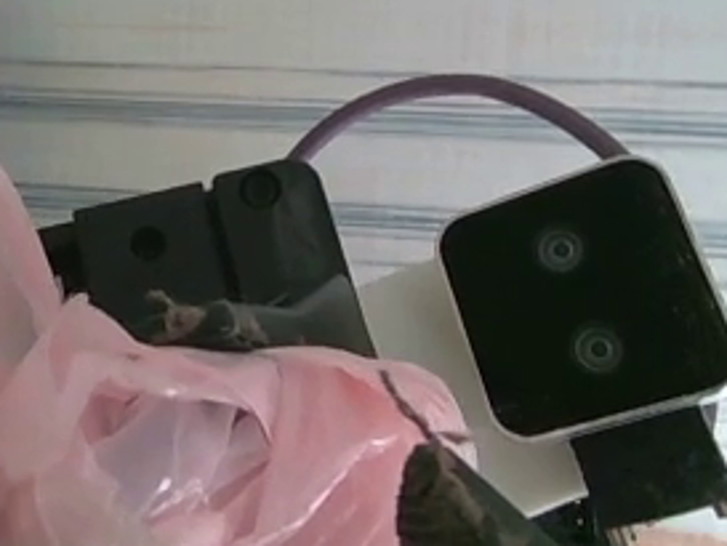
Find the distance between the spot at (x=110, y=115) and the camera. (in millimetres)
761 millimetres
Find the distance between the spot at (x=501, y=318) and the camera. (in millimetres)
194 millimetres
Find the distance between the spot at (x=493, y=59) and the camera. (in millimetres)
751 millimetres
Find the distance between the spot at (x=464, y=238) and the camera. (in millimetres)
196 millimetres
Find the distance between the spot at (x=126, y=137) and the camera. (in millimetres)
764 millimetres
